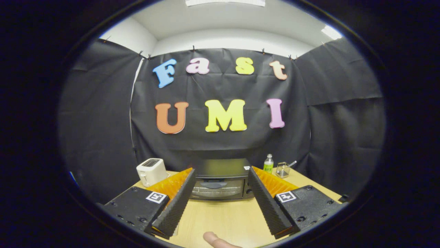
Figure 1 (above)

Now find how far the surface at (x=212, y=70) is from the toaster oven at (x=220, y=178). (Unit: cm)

101.6 centimeters

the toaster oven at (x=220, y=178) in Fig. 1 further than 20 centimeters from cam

Yes

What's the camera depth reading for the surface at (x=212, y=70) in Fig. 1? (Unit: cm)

93.7 centimeters

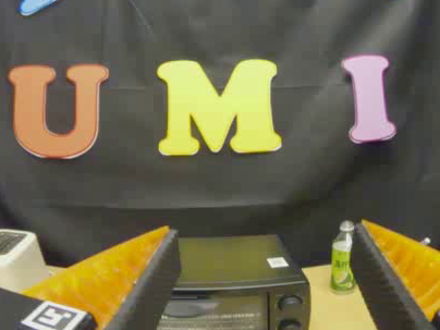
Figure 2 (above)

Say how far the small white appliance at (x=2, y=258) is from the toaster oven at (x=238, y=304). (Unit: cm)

46.5 centimeters

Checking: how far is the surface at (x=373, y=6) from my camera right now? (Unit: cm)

94.6 centimeters

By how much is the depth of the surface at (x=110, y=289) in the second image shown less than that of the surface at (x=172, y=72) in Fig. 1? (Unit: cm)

79.5 centimeters

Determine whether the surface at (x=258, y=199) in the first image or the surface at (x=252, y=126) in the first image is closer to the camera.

The surface at (x=258, y=199) in the first image

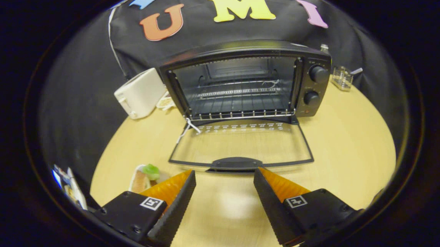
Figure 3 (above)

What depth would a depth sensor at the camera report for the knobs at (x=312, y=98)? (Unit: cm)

18.8 centimeters

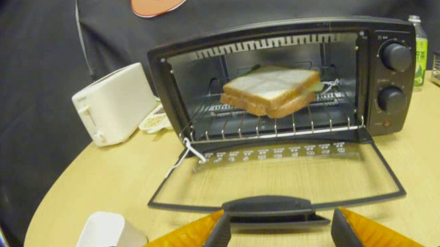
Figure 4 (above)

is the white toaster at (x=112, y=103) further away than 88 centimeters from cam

No

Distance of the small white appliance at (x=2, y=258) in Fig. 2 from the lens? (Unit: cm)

58.0 centimeters

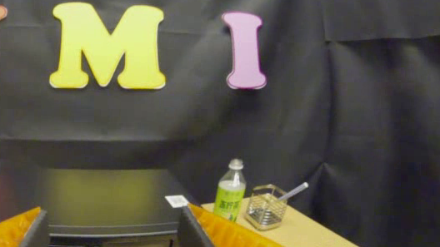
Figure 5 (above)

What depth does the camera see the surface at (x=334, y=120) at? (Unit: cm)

106.4 centimeters

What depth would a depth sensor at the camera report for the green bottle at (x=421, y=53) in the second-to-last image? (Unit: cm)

27.1 centimeters

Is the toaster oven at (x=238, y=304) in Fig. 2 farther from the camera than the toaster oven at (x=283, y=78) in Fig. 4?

Yes

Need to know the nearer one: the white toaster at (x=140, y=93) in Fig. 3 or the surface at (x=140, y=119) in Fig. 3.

The white toaster at (x=140, y=93) in Fig. 3

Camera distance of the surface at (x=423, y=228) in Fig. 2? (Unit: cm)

100.6 centimeters

